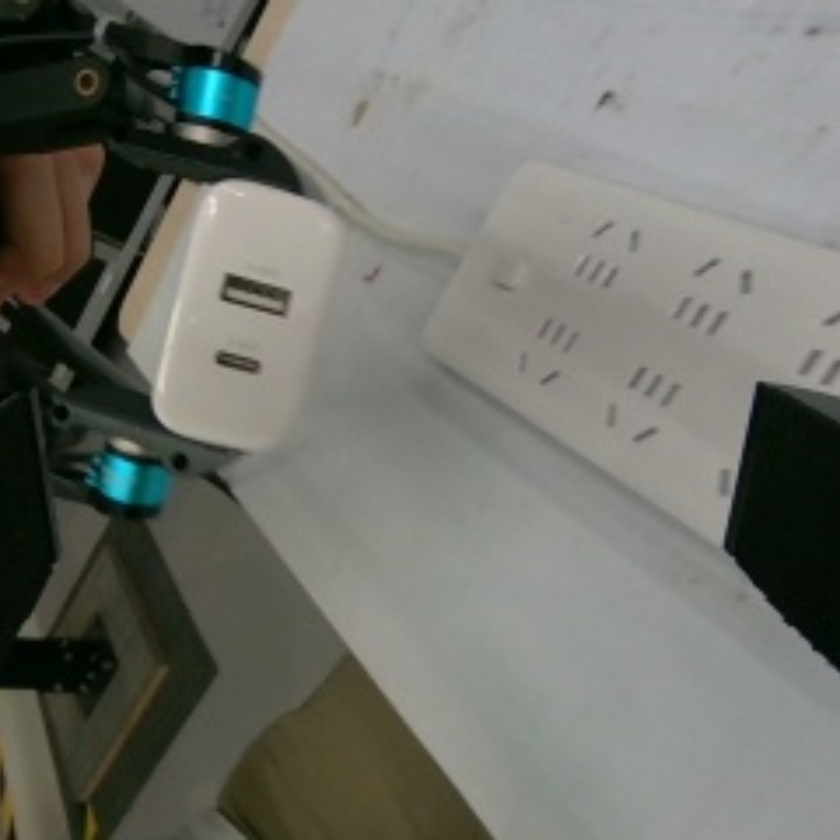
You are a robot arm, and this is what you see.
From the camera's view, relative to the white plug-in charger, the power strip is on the right.
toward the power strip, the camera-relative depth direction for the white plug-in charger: farther
